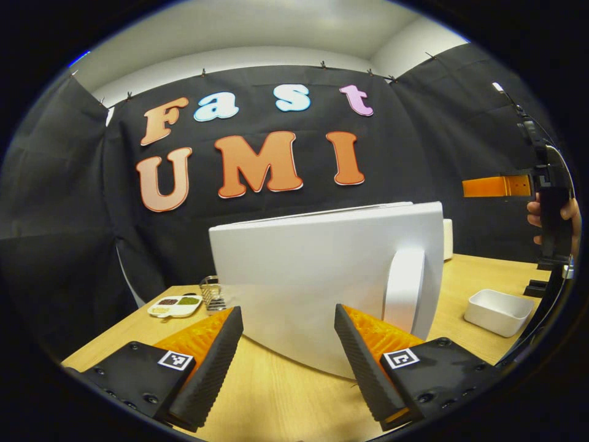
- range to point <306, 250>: 19cm
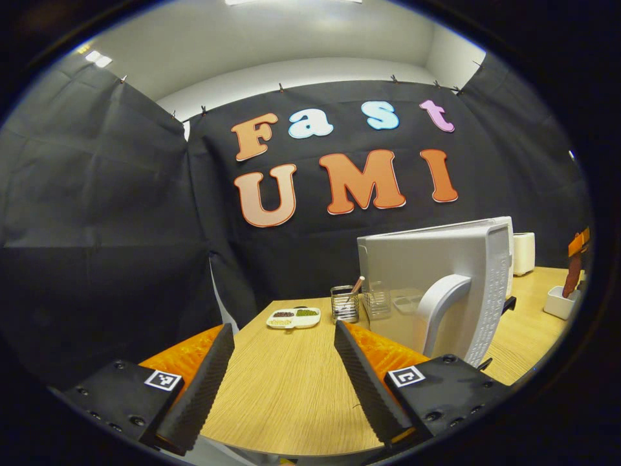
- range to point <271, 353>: 37cm
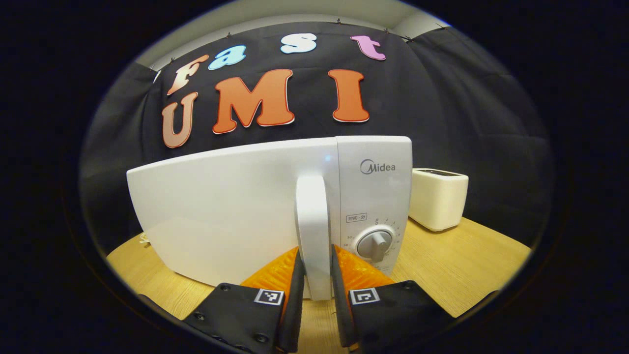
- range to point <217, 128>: 56cm
